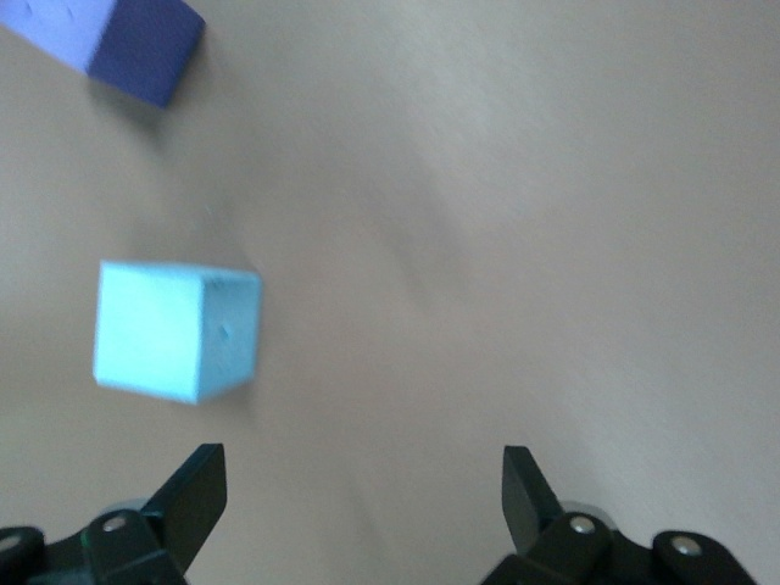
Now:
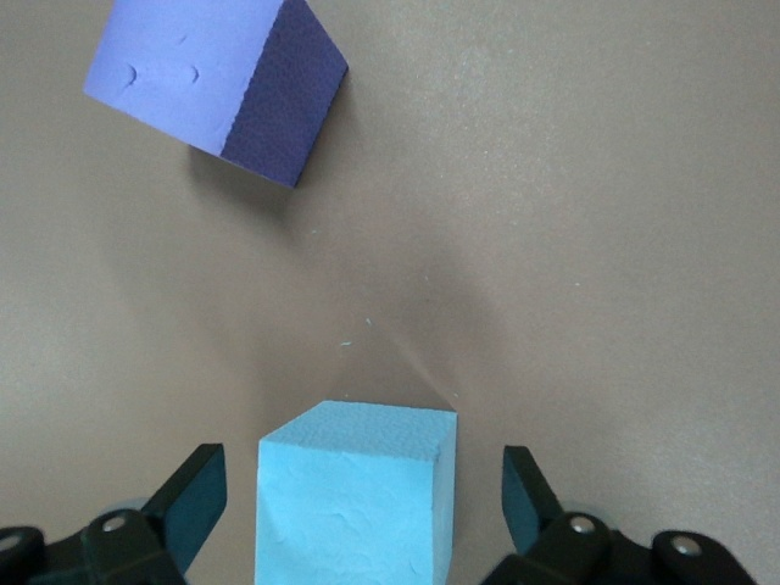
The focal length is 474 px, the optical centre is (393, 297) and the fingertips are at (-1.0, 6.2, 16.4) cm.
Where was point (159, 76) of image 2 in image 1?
[46, 13]
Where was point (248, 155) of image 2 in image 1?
[110, 76]
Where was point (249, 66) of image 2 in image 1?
[104, 11]
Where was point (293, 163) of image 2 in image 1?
[153, 87]
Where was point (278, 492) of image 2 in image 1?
[111, 295]
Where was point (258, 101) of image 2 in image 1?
[114, 37]
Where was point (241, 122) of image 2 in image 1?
[100, 50]
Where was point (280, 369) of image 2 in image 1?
[147, 240]
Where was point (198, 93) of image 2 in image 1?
[71, 27]
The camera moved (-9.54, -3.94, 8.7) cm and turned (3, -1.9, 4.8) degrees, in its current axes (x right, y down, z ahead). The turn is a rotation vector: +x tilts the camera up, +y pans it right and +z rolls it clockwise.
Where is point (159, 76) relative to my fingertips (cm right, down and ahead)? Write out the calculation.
Match in image 1: (46, 13)
Lens distortion: small
Corrected for the turn = (46, 13) rotated by (-3, 1.9, -4.8) degrees = (58, 79)
Parallax in x = 58 − 159 = -101 px
Pixels from centre = 58 − 393 = -335 px
Depth = (focal length × move right − pixels from centre × move ahead) / parallax = (474 × (-9.54) − (-335) × 8.7) / (-101) = (-4521.96 − (-2914.5)) / (-101) = -1607.46 / (-101) = 15.9 cm
Right of the camera ≈ -8.0 cm
Down from the camera ≈ -7.5 cm
From the fingertips = (right, down, depth) − fingertips = (-8.0, -7.5, 15.9) − (-1.0, 6.2, 16.4) = (-7.0, -13.7, -0.5) cm
Between the fingers? no
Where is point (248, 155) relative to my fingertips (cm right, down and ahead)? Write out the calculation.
Match in image 1: (110, 76)
Lens distortion: small
Corrected for the turn = (110, 76) rotated by (-3, 1.9, -4.8) degrees = (121, 132)
Parallax in x = 121 − 248 = -127 px
Pixels from centre = 121 − 393 = -272 px
Depth = (focal length × move right − pixels from centre × move ahead) / parallax = (474 × (-9.54) − (-272) × 8.7) / (-127) = (-4521.96 − (-2366.4)) / (-127) = -2155.56 / (-127) = 17.0 cm
Right of the camera = (x − centre x) × depth / focal length = (248 − 393) × 17.0 / 474 = -5.2 cm
Down from the camera = (y − centre y) × depth / focal length = (155 − 297) × 17.0 / 474 = -5.1 cm
From the fingertips = (right, down, depth) − fingertips = (-5.2, -5.1, 17.0) − (-1.0, 6.2, 16.4) = (-4.2, -11.3, 0.6) cm
Between the fingers? no
